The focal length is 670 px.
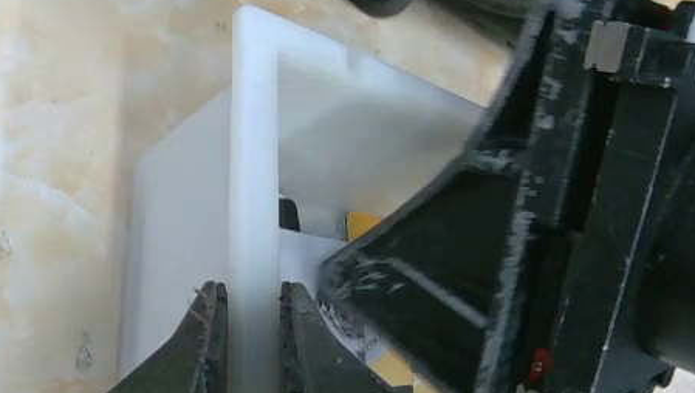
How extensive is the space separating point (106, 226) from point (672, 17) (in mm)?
156

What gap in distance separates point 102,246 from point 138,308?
0.02 metres

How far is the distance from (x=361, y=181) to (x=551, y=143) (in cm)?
9.4

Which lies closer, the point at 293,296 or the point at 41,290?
the point at 293,296

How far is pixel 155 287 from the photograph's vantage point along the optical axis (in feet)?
0.58

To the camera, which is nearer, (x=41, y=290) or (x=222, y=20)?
(x=41, y=290)

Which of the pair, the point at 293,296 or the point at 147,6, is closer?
the point at 293,296

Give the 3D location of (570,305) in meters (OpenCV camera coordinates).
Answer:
(0.046, 0.023, 0.147)

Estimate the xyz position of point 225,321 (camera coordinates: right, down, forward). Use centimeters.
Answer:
(-2.3, 2.4, 12.5)

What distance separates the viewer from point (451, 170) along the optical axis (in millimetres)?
174

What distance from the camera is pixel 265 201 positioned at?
142 mm

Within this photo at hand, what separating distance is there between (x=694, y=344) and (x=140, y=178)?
0.15 m

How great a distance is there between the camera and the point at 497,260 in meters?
0.17

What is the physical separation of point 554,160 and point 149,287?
110 mm

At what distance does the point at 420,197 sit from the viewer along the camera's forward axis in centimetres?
18.4

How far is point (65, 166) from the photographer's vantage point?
0.19 meters

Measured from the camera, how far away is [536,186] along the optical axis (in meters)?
0.15

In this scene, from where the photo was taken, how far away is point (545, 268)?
0.16 meters

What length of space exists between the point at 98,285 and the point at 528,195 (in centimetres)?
12.2

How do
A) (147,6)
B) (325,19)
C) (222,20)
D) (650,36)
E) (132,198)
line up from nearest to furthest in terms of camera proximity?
1. (650,36)
2. (132,198)
3. (147,6)
4. (222,20)
5. (325,19)

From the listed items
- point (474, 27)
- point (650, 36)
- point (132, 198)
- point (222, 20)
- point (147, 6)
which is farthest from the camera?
point (474, 27)

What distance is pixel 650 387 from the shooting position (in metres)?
0.17

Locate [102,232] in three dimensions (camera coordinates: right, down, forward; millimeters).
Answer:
(-75, 11, 196)
